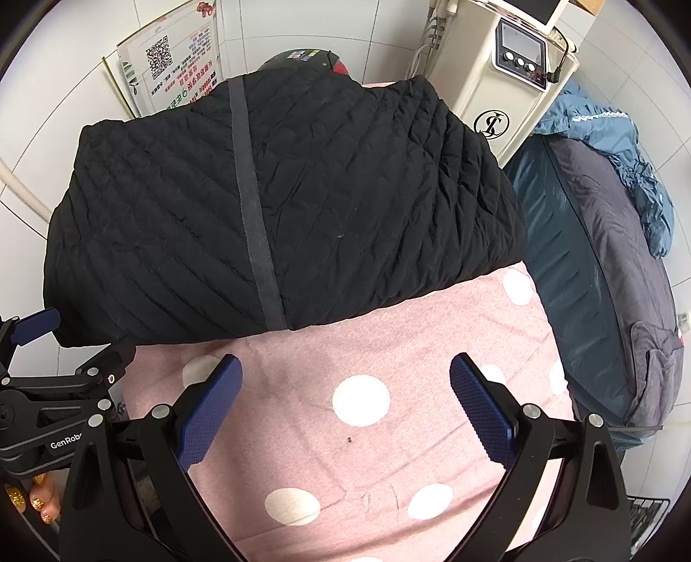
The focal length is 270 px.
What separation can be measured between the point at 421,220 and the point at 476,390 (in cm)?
16.5

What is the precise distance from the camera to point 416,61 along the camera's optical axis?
0.668 metres

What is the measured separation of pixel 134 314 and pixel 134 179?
0.125 meters

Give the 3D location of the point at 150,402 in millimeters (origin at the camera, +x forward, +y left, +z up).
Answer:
(265, 267, -165)

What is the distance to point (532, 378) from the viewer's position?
0.338 m

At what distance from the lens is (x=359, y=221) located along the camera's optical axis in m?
0.204

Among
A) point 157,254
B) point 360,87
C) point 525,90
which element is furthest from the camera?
point 525,90

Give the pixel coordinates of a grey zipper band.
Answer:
(252,208)

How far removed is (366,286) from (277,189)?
0.103 metres

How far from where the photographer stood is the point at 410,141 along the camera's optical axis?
0.249 m

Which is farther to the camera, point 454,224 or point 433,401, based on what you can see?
point 433,401

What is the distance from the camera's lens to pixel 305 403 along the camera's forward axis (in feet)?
0.997

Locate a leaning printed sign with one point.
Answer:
(172, 69)

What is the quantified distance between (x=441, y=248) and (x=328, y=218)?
101 millimetres

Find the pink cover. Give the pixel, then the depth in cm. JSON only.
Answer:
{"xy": [367, 454], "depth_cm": 28.8}

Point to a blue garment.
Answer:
(617, 143)

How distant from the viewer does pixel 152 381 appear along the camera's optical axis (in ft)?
0.896

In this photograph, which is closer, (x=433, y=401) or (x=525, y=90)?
(x=433, y=401)

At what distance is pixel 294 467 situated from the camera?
271 millimetres

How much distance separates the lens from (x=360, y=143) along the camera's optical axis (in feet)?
0.691

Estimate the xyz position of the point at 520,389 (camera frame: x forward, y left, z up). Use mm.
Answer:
(330, -280, -170)
